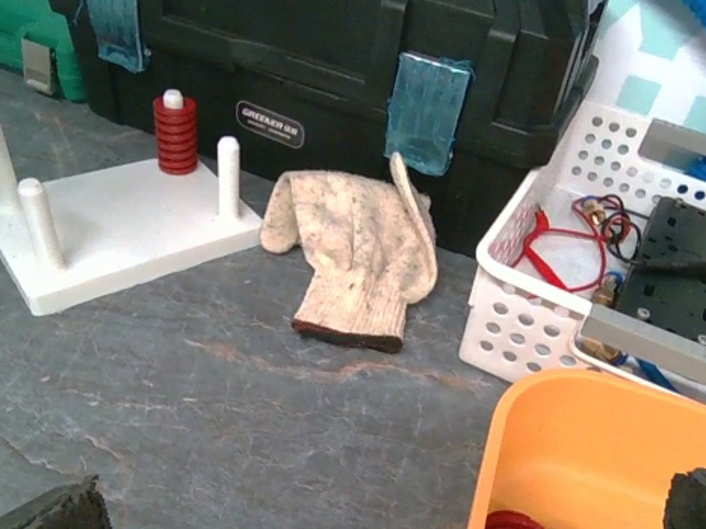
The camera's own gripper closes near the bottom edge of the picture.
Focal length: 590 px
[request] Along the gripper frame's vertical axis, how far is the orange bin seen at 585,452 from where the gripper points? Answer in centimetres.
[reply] 13 centimetres down
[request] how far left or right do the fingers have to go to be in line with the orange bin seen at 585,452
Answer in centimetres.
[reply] 11 centimetres right
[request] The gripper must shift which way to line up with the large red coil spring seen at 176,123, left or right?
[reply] left
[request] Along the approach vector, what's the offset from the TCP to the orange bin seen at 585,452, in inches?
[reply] 6 inches
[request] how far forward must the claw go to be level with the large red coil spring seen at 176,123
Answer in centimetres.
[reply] 36 centimetres
